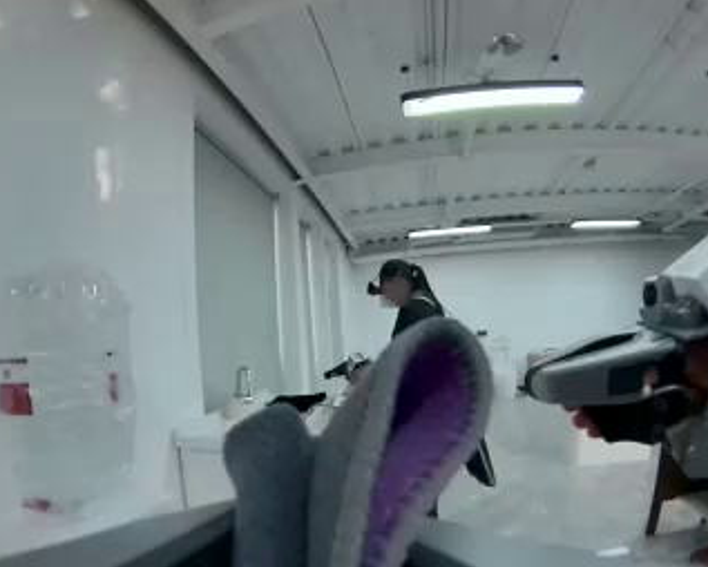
Question: How far into the scene is the spot at x=269, y=251, counting from the camera in feet?
Answer: 9.5

Question: Compute the depth of the spot at x=251, y=85 in camera coordinates. I need it in feet.
Answer: 6.6

Question: From where the camera sits, does the spot at x=523, y=119 lie nearer than the spot at x=179, y=52?
Answer: No.

Question: closest to cam between the spot at x=519, y=516 and the spot at x=34, y=371?
Answer: spot at x=34, y=371

Question: distance from the spot at x=523, y=119 to the spot at x=519, y=516 in feet?
Answer: 10.2

Question: In the actual world, the spot at x=251, y=85 is how far from the spot at x=179, y=52 in feet?
Answer: 1.8

